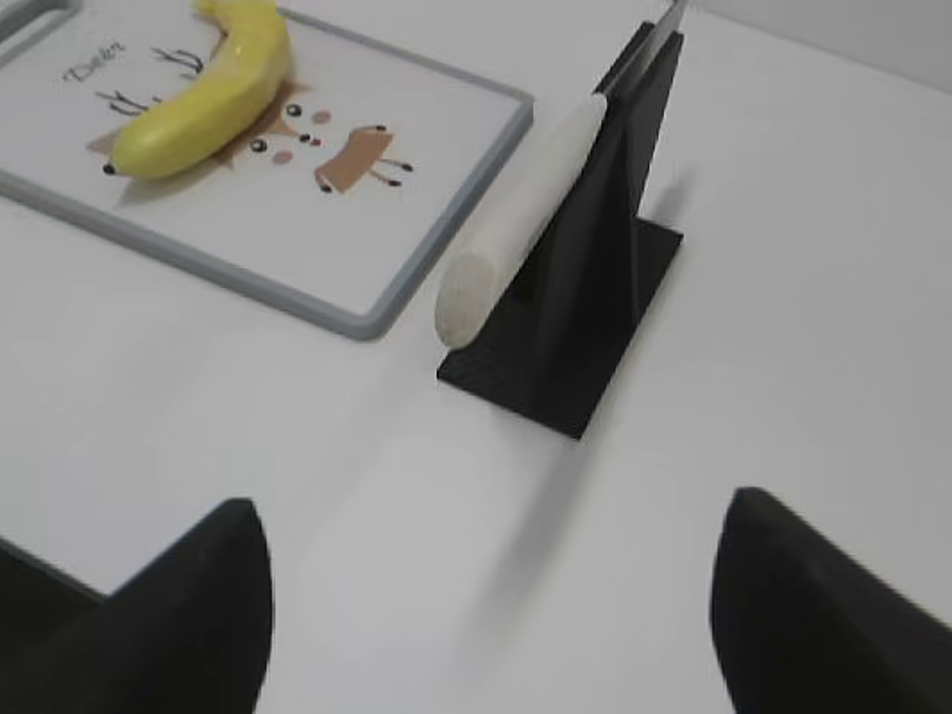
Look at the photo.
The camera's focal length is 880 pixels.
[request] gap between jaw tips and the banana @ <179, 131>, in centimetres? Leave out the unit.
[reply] 42.6
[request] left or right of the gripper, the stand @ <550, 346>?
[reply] right
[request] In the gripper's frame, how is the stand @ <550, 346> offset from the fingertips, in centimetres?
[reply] right 2.9, then down 8.0, then forward 28.0
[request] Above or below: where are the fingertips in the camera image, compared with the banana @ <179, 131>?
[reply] Below.
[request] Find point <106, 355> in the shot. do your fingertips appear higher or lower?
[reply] Lower.
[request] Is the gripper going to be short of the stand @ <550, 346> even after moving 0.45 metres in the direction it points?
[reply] No.
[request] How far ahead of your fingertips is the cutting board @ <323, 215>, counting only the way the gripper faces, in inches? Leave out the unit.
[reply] 14.8
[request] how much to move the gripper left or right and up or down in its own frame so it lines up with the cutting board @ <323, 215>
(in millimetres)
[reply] left 89, then down 41
